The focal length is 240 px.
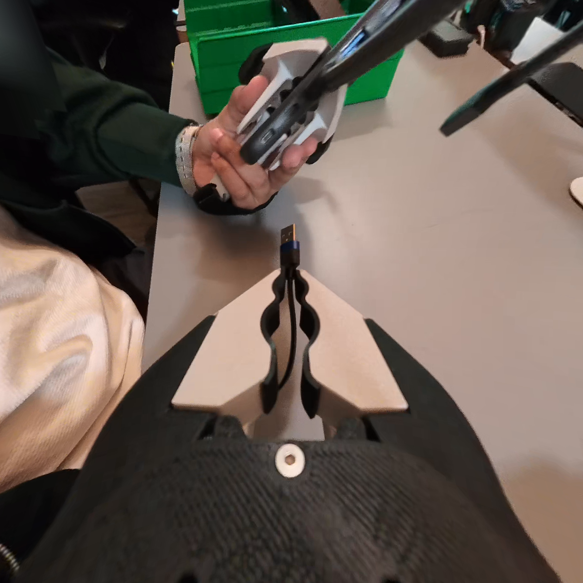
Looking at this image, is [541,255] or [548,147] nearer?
[541,255]

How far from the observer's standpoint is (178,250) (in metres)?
0.27

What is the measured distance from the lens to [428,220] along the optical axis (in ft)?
0.90

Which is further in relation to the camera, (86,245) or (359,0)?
(359,0)

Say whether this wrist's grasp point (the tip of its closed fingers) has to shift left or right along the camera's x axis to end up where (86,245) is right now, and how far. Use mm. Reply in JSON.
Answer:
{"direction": "left", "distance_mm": 273}

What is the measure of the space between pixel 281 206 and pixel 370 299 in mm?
152

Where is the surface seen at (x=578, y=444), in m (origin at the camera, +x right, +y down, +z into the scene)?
(0.205, 0.109, 0.175)

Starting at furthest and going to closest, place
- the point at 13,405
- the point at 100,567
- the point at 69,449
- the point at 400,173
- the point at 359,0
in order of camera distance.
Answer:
the point at 359,0
the point at 400,173
the point at 69,449
the point at 13,405
the point at 100,567

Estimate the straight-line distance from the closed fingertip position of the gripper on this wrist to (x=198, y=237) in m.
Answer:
0.17

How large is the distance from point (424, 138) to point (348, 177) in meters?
0.14

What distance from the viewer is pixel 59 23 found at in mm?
662

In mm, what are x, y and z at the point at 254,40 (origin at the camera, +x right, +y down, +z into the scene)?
(-43, -291, 284)

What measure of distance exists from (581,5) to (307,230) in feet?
8.54

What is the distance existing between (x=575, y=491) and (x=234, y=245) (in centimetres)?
32.9

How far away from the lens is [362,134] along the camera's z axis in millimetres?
351

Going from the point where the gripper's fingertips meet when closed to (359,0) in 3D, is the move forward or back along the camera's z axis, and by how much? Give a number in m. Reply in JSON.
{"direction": "forward", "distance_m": 0.251}

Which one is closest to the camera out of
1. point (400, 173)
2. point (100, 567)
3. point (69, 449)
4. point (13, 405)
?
point (100, 567)

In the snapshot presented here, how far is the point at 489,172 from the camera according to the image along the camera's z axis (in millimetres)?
307

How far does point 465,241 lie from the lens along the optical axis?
0.26 meters

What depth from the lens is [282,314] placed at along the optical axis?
229mm

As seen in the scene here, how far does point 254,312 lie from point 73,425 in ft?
0.73

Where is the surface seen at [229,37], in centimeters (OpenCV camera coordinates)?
(-7.0, -28.6, 27.5)

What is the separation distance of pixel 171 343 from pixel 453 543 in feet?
0.73

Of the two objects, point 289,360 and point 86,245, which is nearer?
point 289,360

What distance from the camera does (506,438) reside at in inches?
7.00

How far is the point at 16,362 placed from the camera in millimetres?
188

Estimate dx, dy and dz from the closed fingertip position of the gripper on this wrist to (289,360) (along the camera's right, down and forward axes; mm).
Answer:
(-2, 68, 38)
